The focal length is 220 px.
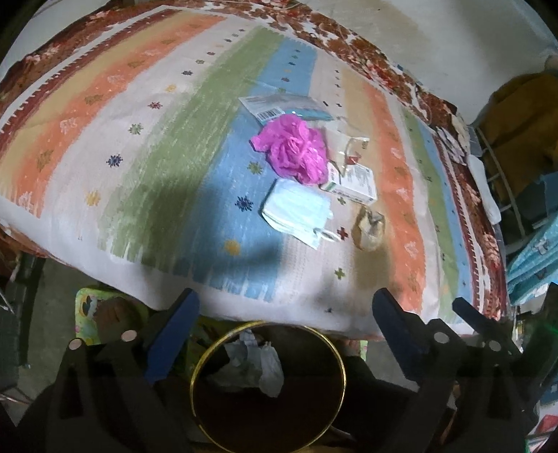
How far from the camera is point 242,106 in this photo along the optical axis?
343mm

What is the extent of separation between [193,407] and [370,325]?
11.52 inches

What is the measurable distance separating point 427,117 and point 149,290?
1.227 metres

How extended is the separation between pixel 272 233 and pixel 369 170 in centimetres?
22.6

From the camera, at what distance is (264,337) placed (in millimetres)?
494

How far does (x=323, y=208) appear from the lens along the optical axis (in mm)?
292

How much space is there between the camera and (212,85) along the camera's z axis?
33.6 centimetres

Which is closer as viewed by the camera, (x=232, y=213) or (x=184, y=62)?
(x=232, y=213)

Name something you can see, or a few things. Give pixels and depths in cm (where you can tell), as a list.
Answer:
- white medicine box (354, 182): 33.6 cm
- crumpled pink bag (294, 147): 27.3 cm
- striped bedspread (138, 174): 23.2 cm
- crumpled tan wrapper (368, 228): 31.5 cm
- metal rack (500, 175)
- pale blue folded mask packet (297, 210): 28.1 cm

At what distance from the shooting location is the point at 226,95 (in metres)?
0.340

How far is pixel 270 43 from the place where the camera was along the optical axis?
1.628 feet

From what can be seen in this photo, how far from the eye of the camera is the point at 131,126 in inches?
9.66

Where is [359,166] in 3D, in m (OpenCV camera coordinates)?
(0.140, -0.106, 0.362)

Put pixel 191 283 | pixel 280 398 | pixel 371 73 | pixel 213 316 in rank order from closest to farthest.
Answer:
pixel 191 283, pixel 213 316, pixel 280 398, pixel 371 73

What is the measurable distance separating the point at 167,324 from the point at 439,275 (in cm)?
52.5

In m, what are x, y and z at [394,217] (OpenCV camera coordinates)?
(0.227, -0.018, 0.394)

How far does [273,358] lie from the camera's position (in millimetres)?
454

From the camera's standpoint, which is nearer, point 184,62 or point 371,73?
point 184,62
